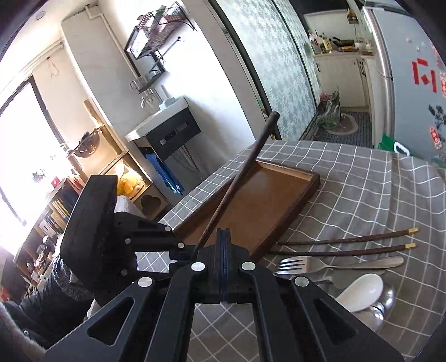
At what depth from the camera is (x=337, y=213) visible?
232 mm

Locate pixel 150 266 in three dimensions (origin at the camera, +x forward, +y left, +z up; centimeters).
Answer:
(32.2, 15.6, -17.3)

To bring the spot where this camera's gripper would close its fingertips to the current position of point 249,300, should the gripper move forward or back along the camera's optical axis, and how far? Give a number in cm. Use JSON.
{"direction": "back", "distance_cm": 6.1}

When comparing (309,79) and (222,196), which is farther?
(309,79)

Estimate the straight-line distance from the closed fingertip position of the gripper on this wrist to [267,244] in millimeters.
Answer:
138

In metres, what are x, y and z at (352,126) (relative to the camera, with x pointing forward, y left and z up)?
(1.245, -1.272, 0.605)

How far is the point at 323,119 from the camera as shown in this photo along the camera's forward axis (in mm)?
1354

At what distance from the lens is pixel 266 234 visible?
0.239m

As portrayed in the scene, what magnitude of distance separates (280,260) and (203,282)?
186 millimetres

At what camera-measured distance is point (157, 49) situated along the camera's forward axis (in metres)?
0.662

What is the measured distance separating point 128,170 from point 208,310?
131.1 centimetres

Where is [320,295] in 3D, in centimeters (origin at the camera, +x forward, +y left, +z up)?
(5.5, -4.3, -4.8)

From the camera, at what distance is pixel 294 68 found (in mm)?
1070

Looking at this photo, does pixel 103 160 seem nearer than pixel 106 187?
No

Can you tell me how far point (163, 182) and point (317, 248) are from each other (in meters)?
1.274

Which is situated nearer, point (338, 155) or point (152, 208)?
point (338, 155)

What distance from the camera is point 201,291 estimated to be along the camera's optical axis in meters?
0.069

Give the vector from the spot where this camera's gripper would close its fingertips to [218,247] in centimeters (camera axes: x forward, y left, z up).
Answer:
(-2.9, 0.4, 0.0)

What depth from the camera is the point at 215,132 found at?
977mm

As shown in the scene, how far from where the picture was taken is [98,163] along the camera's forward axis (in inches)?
45.67

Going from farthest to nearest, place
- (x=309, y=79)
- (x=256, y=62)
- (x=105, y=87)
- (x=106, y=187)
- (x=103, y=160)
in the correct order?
1. (x=309, y=79)
2. (x=103, y=160)
3. (x=105, y=87)
4. (x=256, y=62)
5. (x=106, y=187)

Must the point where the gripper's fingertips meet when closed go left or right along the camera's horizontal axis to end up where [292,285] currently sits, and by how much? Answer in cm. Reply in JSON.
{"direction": "right", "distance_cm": 3.1}

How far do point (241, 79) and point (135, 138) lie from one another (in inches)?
26.38

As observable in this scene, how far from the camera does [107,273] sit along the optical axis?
11.8 cm

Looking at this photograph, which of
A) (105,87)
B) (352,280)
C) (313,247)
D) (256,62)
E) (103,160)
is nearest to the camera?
(352,280)
